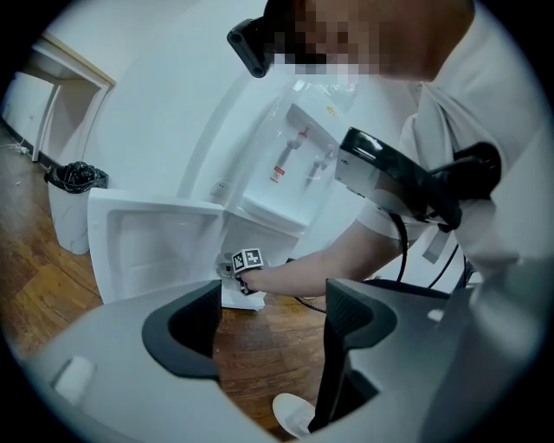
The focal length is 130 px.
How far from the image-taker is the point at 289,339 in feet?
1.442

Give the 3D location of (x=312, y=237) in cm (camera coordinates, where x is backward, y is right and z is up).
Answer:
(-103.3, 28.9, -14.1)

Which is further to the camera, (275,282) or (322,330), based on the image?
(322,330)

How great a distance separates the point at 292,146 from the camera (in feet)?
1.135

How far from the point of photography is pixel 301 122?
0.315m

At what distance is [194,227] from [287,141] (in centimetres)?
34.3

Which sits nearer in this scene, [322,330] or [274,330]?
[274,330]

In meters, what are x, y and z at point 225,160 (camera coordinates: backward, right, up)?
(-0.647, -0.282, 0.326)

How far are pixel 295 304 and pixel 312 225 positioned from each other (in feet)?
1.680

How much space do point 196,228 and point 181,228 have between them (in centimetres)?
4.1

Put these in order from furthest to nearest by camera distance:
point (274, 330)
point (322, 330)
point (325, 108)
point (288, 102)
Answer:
1. point (322, 330)
2. point (274, 330)
3. point (325, 108)
4. point (288, 102)

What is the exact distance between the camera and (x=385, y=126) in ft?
3.169

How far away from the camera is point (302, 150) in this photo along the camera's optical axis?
36.2 centimetres

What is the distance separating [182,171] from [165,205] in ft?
1.007

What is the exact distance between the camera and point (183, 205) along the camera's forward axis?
0.219 m

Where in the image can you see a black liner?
(78, 176)

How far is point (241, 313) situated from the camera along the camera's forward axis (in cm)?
47.4

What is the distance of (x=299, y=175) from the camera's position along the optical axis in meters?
0.391
